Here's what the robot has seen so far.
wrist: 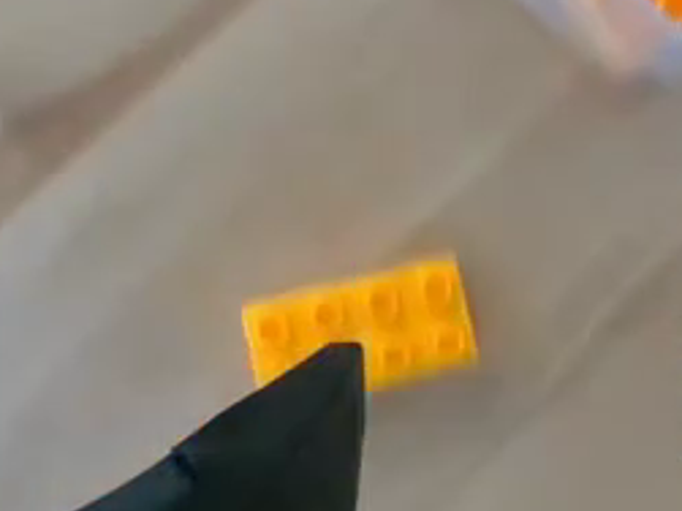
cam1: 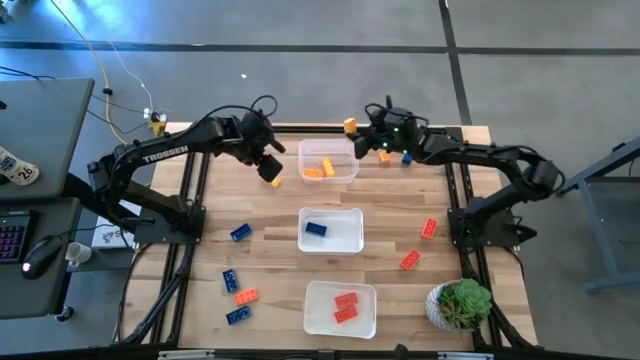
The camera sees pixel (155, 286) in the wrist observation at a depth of 28.1 centimetres.
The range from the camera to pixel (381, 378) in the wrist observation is 26.0 centimetres.
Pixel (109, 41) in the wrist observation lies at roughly 28.4 centimetres from the camera.
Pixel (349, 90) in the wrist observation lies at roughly 28.0 centimetres from the camera.
